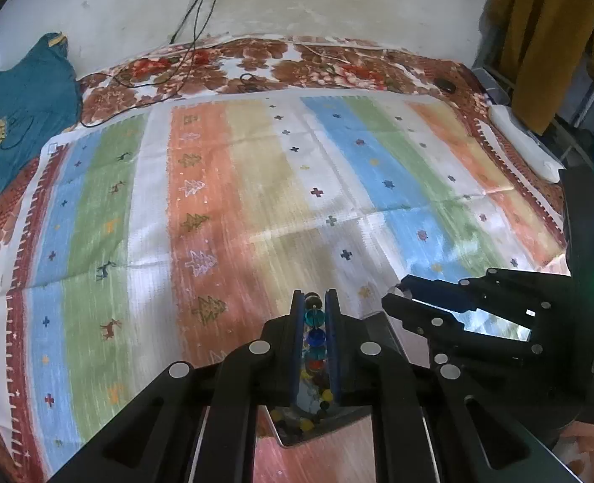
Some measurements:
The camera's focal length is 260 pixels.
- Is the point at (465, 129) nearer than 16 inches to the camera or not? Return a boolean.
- False
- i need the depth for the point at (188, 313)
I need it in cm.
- About 27.9 centimeters
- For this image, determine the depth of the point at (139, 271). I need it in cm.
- About 29.5 centimeters
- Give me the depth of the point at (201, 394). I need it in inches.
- About 2.6 inches
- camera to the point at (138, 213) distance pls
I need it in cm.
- About 34.2 centimeters
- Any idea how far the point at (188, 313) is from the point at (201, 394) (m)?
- About 0.238 meters
